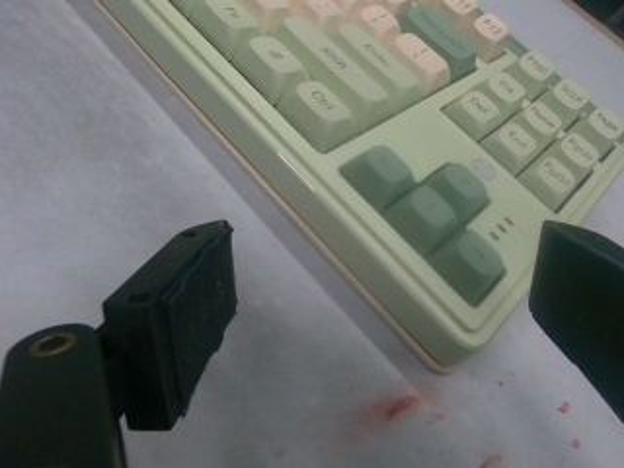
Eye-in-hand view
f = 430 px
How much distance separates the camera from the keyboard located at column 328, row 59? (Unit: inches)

Maybe 5.8 in.

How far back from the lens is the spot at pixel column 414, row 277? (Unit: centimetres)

11.9 cm.

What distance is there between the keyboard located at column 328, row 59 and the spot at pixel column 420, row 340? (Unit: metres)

About 0.098 m.

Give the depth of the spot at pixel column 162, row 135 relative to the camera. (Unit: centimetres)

Approximately 14.7 cm.

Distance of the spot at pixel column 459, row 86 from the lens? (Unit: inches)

Estimated at 6.6 in.

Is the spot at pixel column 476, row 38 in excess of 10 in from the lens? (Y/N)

N

